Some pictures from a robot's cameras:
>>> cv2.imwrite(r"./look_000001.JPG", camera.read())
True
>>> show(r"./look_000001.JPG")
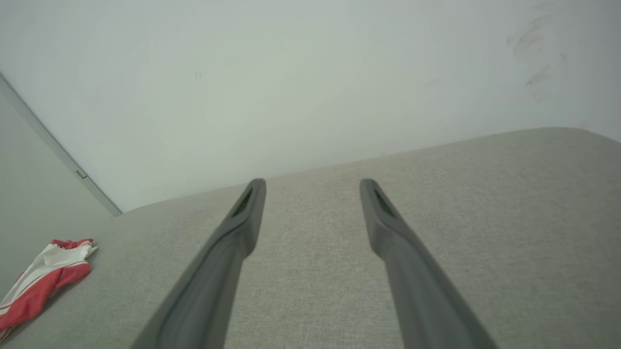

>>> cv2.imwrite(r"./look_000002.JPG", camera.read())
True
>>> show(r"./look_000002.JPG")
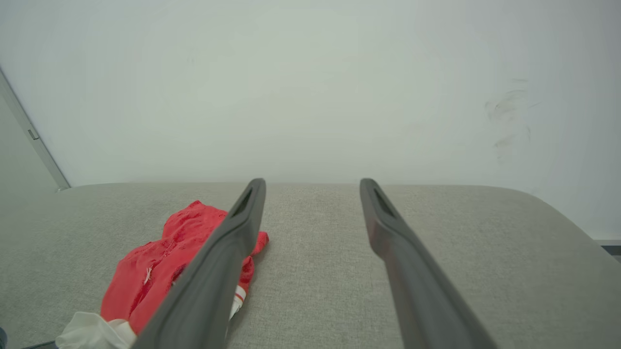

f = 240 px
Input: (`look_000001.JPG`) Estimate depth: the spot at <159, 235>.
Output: 455 millimetres
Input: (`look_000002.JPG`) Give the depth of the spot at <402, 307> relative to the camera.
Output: 65 millimetres
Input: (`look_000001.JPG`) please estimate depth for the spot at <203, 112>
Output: 660 millimetres
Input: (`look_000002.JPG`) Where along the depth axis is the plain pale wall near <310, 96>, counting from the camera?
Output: 578 millimetres
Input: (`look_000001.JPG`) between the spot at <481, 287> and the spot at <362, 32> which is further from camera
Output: the spot at <362, 32>
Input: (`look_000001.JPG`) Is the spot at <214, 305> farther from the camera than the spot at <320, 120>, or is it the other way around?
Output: the spot at <320, 120>
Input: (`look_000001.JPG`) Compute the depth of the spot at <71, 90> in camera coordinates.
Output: 689 millimetres
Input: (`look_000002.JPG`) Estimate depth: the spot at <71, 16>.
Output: 568 millimetres
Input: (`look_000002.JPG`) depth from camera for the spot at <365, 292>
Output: 256 millimetres
